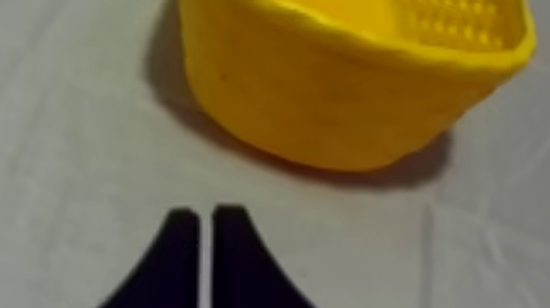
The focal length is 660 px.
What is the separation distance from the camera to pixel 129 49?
0.350m

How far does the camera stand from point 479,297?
1.078 ft

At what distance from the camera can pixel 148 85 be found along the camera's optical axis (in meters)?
0.339

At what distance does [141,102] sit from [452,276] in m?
0.184

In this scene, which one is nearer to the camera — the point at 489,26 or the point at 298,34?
the point at 298,34

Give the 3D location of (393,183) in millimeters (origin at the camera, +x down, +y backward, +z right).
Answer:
(16, -356, 65)

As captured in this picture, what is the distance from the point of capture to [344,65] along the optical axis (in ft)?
0.871

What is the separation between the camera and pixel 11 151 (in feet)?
0.944

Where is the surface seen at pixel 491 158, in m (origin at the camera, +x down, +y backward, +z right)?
(0.004, -0.395, 0.135)

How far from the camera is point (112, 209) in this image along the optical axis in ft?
0.952

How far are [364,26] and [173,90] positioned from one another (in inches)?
5.93

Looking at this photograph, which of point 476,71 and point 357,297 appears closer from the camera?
point 476,71

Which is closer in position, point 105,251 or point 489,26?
point 105,251

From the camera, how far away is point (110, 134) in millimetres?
313

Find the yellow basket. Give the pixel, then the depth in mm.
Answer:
(320, 100), 289 mm

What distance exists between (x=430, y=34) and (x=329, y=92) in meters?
0.149

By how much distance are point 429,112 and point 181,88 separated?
5.14 inches

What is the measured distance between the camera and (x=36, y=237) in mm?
268
